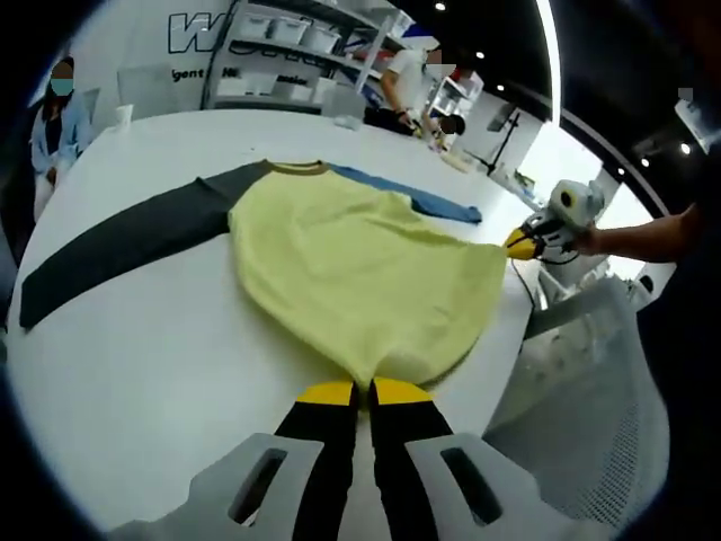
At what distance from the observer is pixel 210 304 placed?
164 mm

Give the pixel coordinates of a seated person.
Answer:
(51,124)

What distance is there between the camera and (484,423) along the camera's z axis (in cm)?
16.9

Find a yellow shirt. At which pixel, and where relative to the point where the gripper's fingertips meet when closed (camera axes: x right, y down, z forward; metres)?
(349, 265), offset (-0.014, -0.056, 0.129)

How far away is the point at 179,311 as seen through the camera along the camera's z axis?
14.7 centimetres

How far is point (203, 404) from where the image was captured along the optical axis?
0.110m

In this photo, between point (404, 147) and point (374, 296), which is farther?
point (404, 147)

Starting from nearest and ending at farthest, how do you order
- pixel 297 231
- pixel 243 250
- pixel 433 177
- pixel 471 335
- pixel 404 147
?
1. pixel 243 250
2. pixel 471 335
3. pixel 297 231
4. pixel 433 177
5. pixel 404 147

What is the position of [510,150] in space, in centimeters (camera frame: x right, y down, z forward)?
(323.0, -265.1, 409.3)

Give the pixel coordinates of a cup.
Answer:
(124, 113)

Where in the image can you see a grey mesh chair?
(586,395)

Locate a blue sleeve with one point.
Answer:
[423,201]

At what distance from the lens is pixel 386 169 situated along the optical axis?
60.7 cm

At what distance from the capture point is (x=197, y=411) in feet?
0.343

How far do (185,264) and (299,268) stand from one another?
114 millimetres

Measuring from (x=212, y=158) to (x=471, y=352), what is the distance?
51.0 centimetres

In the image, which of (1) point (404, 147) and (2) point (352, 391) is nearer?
(2) point (352, 391)

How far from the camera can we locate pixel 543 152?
364.3 centimetres

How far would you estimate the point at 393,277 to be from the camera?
264 mm

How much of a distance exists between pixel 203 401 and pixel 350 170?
47.5cm

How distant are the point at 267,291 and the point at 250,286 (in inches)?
0.58

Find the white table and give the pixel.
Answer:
(147, 361)

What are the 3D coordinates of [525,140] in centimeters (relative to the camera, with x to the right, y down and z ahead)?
(357.4, -289.2, 385.2)
